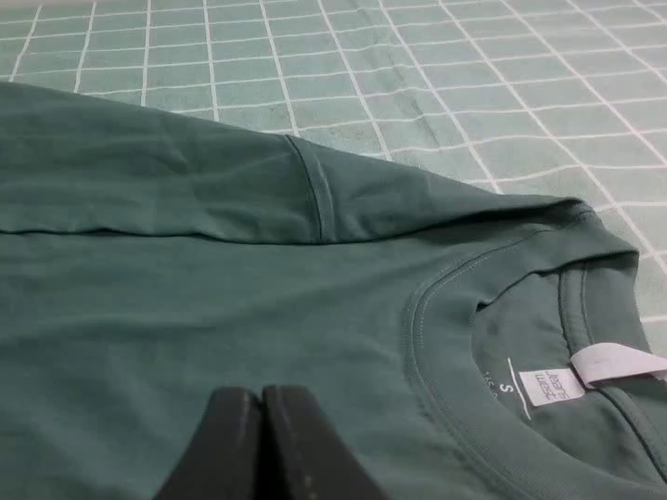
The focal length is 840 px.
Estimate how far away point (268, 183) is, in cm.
43.7
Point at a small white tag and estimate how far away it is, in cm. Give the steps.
Location: (552, 385)
Endpoints: (525, 390), (577, 379)
Apparent size = √((577 − 525)² + (390 − 379)²) = 53 px
True size ≈ 2.1 cm
Depth = focal length × true size ÷ apparent size = 840 × 2.1 ÷ 53 = 33.3 cm
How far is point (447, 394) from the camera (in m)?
0.316
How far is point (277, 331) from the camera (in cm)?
35.3
